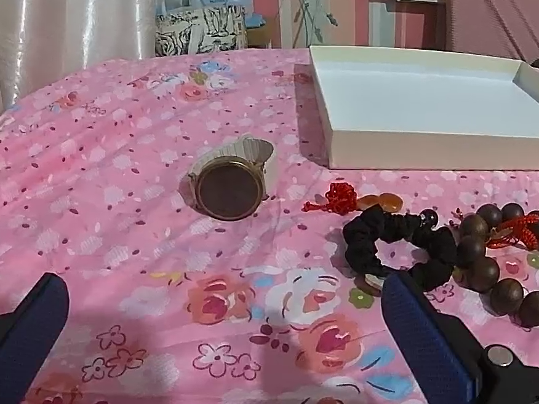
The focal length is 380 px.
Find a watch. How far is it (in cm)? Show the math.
Pixel: (231, 189)
Opposite edges: (190, 171), (264, 183)
Apparent size = √((264 − 190)² + (183 − 171)²) = 75 px
True size ≈ 4.8 cm
Distance = focal length × true size / apparent size = 380 × 4.8 / 75 = 24.3 cm
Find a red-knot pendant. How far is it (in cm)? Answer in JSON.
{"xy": [337, 200], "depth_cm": 23.9}
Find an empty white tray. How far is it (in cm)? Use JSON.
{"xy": [469, 154], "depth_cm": 25.6}
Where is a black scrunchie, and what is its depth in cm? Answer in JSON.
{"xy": [399, 249], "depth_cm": 20.6}
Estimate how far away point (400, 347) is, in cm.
9.1
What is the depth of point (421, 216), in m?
0.22
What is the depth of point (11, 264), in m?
0.21
